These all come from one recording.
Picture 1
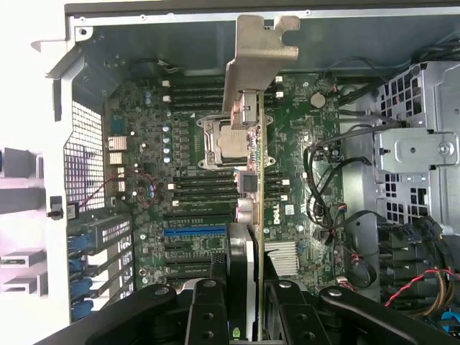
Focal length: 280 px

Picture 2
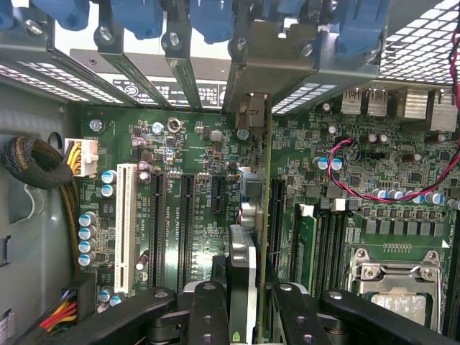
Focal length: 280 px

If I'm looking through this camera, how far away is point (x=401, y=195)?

roughly 200 millimetres

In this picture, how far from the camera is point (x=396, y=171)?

roughly 206 millimetres

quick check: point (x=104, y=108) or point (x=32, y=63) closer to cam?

point (x=32, y=63)

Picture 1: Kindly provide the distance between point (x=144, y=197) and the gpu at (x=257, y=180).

roughly 276 millimetres

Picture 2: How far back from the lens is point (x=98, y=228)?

roughly 195 millimetres

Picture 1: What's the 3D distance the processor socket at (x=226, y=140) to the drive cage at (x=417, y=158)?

roughly 222 millimetres

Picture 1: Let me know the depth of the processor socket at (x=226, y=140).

roughly 375 millimetres

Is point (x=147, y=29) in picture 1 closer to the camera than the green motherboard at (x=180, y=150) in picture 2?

nope

